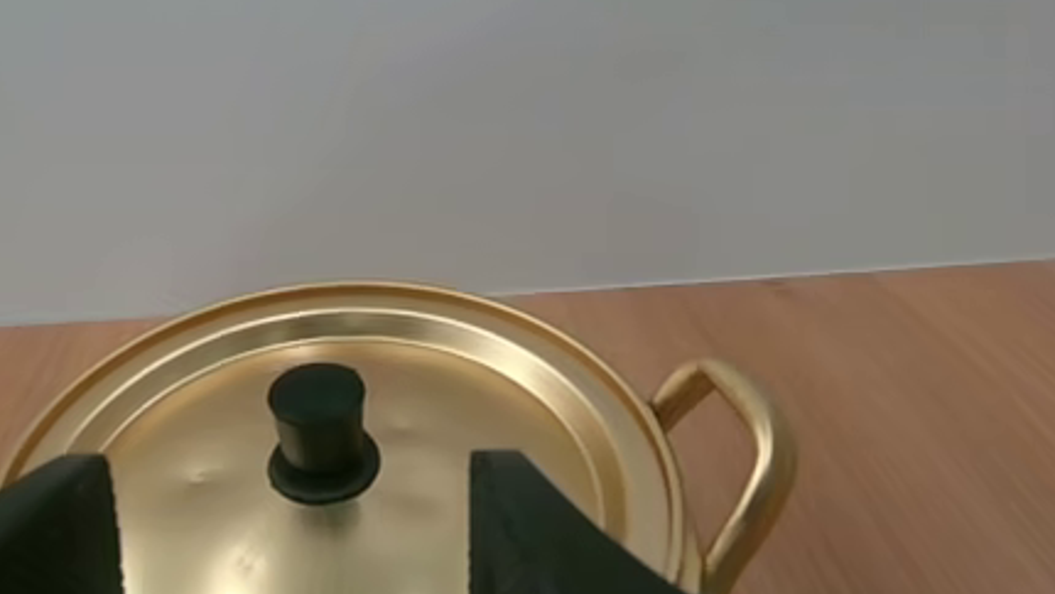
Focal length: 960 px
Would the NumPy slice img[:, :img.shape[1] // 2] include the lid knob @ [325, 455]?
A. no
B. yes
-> B.
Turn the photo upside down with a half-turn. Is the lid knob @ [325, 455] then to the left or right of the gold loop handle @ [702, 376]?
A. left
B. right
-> B.
